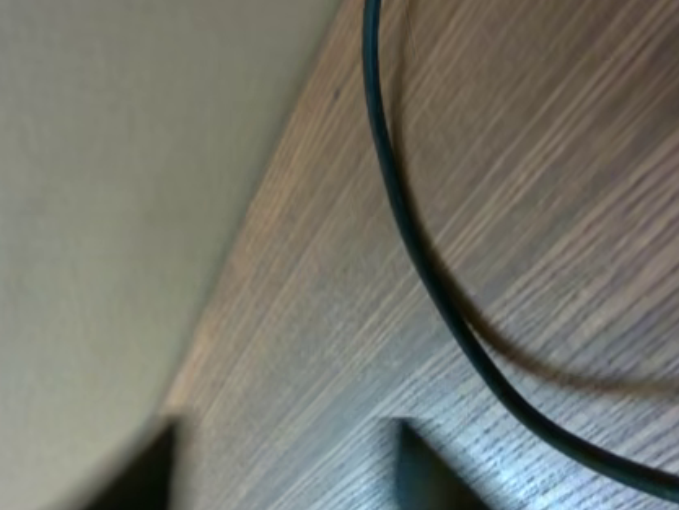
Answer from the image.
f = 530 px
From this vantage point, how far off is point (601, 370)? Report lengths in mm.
147
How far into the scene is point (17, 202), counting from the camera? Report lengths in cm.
18.6
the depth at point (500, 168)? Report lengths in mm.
163
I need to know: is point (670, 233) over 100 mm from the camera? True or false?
True.
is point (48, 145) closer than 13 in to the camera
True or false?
True.
